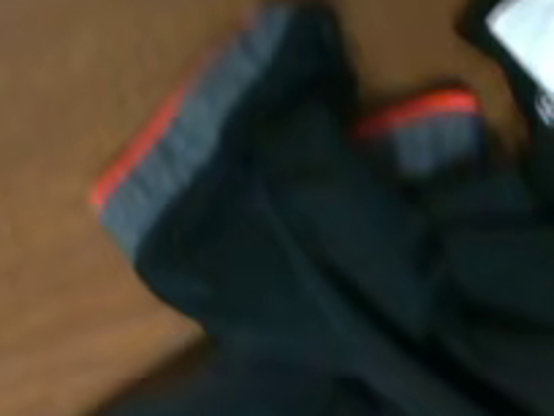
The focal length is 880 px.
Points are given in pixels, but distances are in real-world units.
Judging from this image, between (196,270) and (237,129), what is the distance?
74mm

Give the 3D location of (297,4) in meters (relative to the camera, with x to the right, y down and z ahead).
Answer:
(0.012, -0.110, 0.470)

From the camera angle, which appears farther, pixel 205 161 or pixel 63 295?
pixel 63 295

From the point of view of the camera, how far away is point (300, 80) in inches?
17.77

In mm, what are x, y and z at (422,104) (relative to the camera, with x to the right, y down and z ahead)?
(76, -54, 451)

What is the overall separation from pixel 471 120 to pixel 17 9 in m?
0.272

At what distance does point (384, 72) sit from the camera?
1.592 feet

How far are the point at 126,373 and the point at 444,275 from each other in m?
0.184

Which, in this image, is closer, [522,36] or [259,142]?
[259,142]

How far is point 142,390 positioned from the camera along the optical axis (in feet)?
1.573

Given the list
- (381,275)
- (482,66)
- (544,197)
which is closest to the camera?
(381,275)

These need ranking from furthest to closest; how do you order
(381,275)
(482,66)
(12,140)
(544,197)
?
(12,140), (482,66), (544,197), (381,275)

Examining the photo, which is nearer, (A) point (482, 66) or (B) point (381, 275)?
(B) point (381, 275)

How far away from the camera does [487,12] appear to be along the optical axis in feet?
1.539

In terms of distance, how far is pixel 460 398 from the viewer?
39.4 cm

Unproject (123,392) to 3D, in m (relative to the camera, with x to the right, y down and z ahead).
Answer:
(-0.080, 0.098, 0.481)

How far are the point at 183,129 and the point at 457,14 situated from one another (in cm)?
16.5

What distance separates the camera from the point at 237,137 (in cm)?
44.8

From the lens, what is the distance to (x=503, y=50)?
1.523ft

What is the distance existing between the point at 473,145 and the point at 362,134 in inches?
2.28

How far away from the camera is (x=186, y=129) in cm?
47.0

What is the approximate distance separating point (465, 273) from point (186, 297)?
13.8 centimetres

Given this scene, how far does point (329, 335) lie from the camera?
0.403 meters
